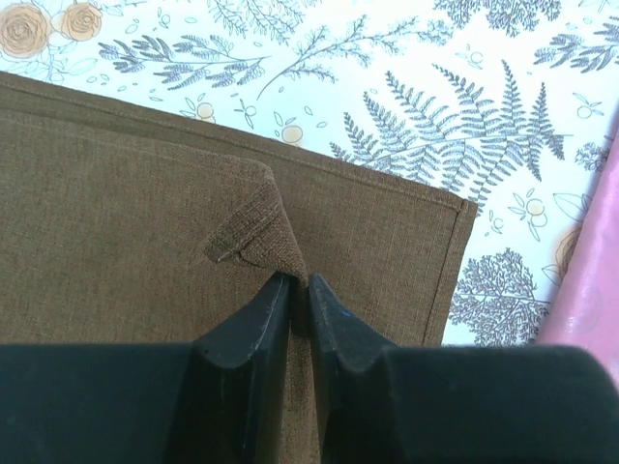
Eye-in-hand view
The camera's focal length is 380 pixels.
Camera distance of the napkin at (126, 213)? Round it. 23 cm
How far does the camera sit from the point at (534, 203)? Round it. 23 cm
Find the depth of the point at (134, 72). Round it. 24 cm
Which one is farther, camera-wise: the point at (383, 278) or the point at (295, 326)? the point at (383, 278)
